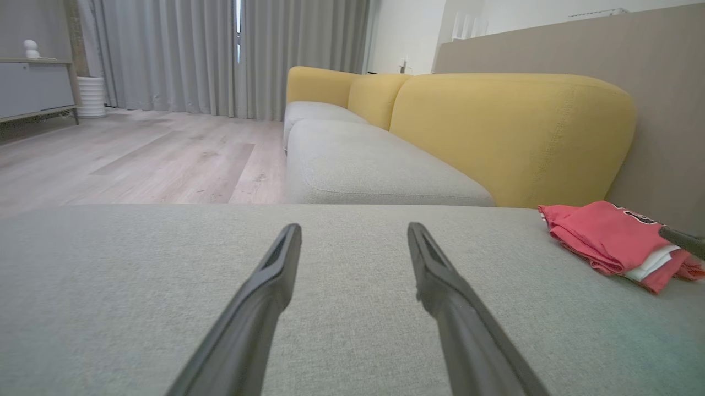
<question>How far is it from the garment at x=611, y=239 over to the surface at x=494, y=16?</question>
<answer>approx. 1.77 m</answer>
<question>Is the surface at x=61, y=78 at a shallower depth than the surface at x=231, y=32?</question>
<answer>yep</answer>
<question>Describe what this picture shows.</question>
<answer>A gripper's two dark fingers reach over a grey cushioned seat in a living room, with a folded red cloth item to the right and a yellow-backed sofa beyond.</answer>
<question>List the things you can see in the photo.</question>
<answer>There are two gripper fingers, a sofa with grey seats and a yellow backrest, a folded red cloth item, grey curtains, a low cabinet, a white ribbed pot and a wood-look floor.</answer>
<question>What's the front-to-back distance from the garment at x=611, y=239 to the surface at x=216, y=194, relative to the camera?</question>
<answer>approx. 0.91 m</answer>
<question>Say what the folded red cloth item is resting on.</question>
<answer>The folded red cloth item is on the grey cushioned seat.</answer>
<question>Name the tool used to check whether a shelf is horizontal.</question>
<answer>A spirit level</answer>
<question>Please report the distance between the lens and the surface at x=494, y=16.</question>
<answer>approx. 1.56 m</answer>
